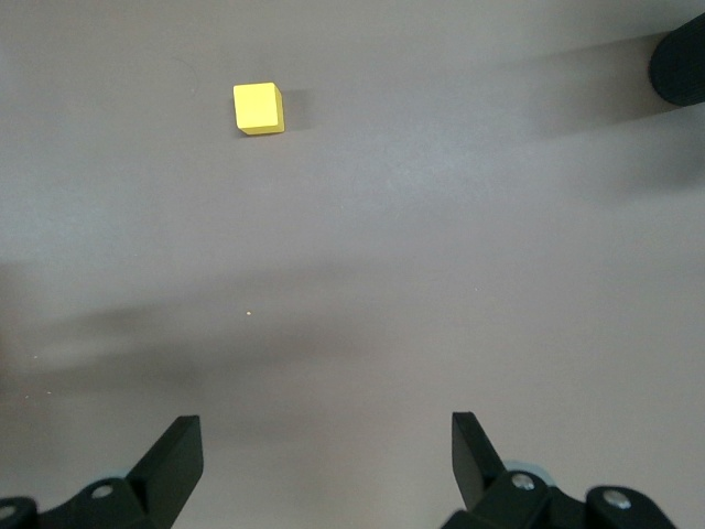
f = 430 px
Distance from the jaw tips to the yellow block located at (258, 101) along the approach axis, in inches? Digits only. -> 14.3
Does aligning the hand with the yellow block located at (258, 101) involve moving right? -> nope
